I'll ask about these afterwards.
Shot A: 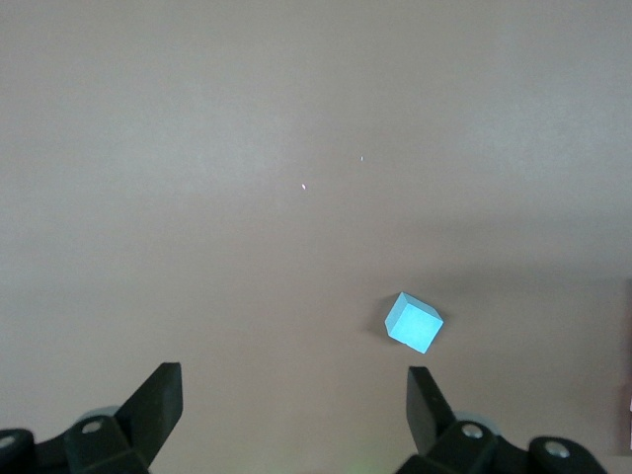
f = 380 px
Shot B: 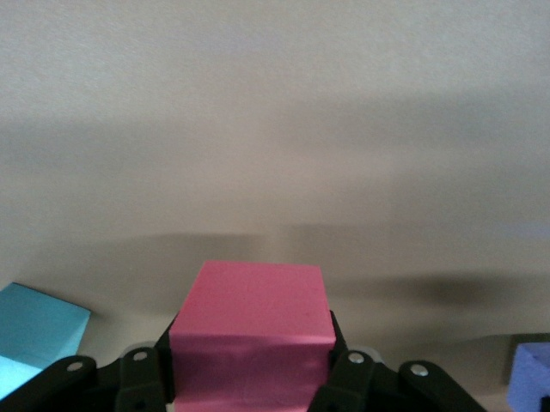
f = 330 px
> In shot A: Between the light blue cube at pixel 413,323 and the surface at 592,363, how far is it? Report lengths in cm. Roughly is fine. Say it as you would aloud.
thirty-two centimetres
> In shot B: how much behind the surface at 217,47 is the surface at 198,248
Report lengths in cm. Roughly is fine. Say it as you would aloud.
four centimetres
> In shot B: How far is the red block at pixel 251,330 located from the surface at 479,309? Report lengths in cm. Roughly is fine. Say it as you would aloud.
twenty-three centimetres
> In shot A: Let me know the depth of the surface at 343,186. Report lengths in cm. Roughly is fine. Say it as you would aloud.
sixty centimetres
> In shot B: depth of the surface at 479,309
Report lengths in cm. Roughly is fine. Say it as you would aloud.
twenty-seven centimetres
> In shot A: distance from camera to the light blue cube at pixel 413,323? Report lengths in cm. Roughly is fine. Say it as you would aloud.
fifty-eight centimetres
